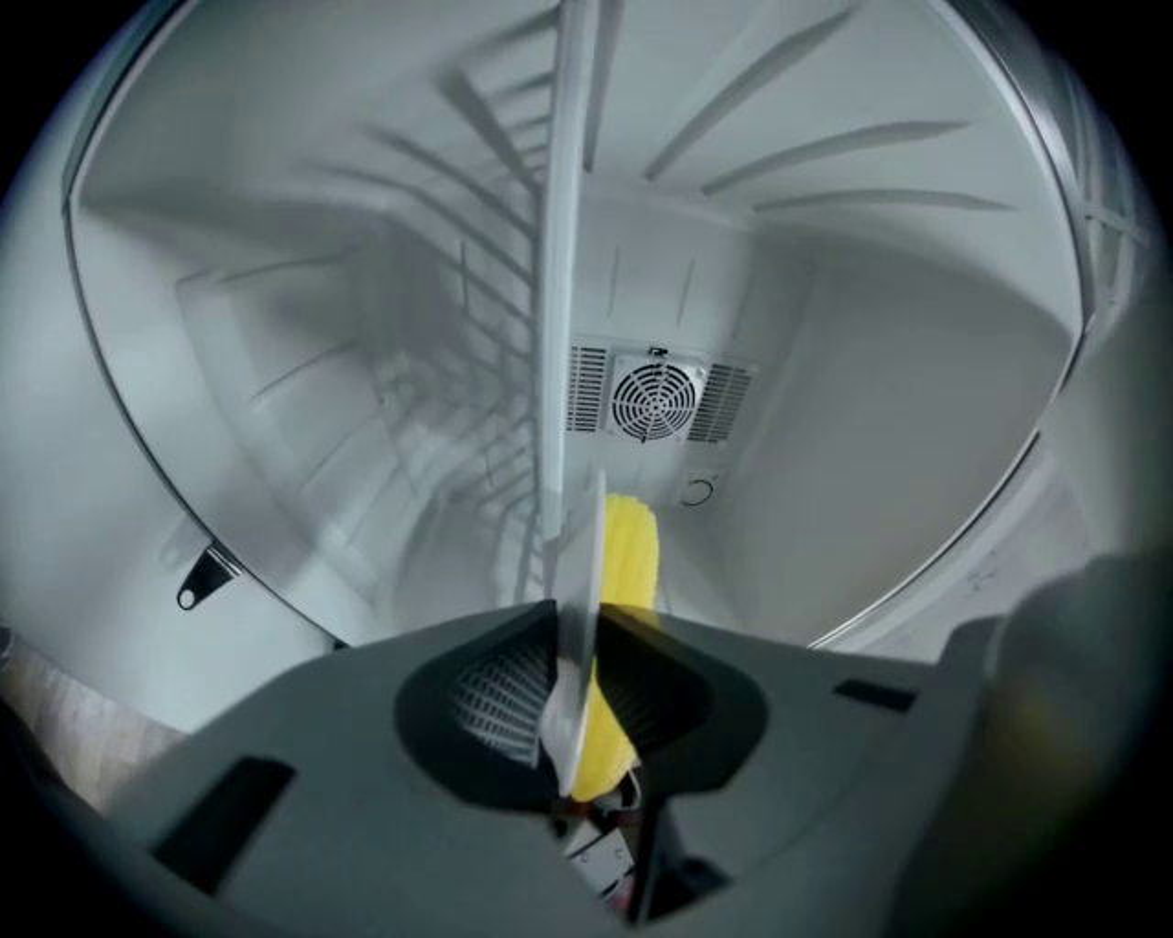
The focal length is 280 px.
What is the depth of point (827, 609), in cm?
17.9
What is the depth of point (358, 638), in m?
0.182
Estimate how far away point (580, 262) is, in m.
0.178
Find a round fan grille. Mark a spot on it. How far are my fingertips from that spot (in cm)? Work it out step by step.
Where the fingertips would meet: pixel (608, 597), depth: about 11.0 cm
Round fan grille: pixel (653, 402), depth: about 25.4 cm
Forward = object depth - fingertip depth = 25.4 - 11.0 = 14.4 cm
Right of the fingertips: about 5.2 cm
Down from the fingertips: about -11.9 cm
Total distance = sqrt(forward^2 + right^2 + down^2) = sqrt(14.4^2 + 5.2^2 + (-11.9)^2) = 19.4 cm
